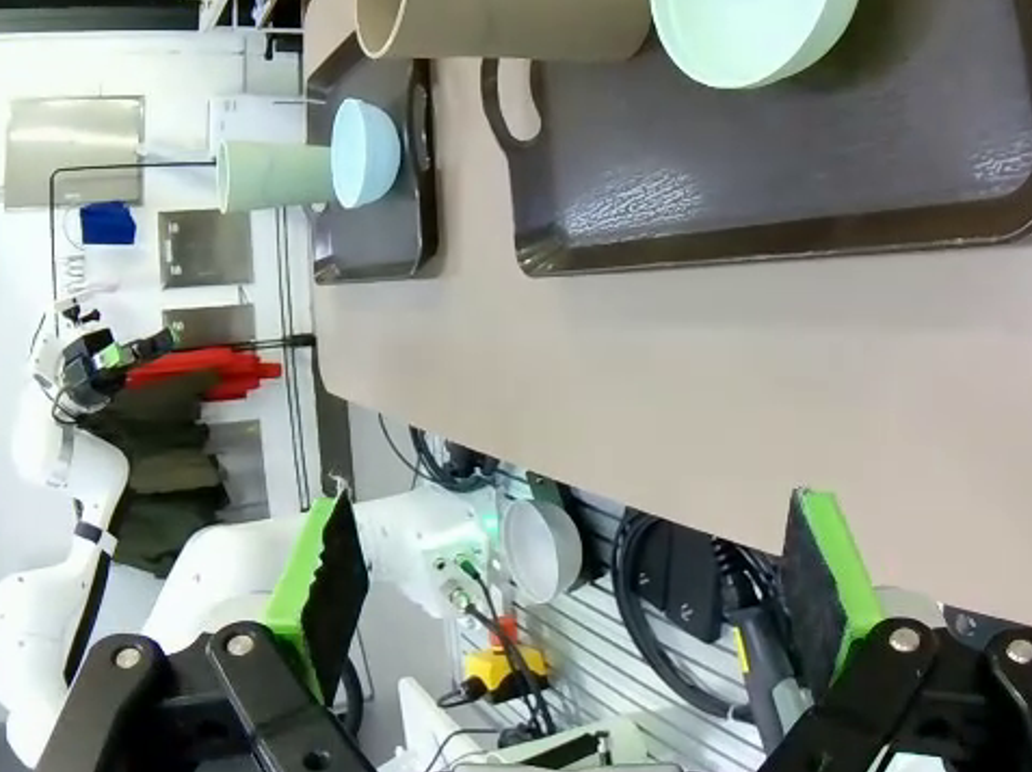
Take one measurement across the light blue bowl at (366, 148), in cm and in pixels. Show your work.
Physical span ≈ 10.4 cm
Edge pixels: (366, 102), (366, 204)
Span in the image = 204 − 102 = 102 px
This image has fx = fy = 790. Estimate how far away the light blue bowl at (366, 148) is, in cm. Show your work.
Depth = focal length × physical span ÷ span in the image = 790 × 10.4 ÷ 102 = 80.5 cm
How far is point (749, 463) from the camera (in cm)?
41.9
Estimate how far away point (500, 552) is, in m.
0.977
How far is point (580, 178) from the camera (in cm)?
53.3
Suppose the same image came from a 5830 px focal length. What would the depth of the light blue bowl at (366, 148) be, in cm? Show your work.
Depth = focal length × physical span ÷ span in the image = 5830 × 10.4 ÷ 102 = 594.4 cm
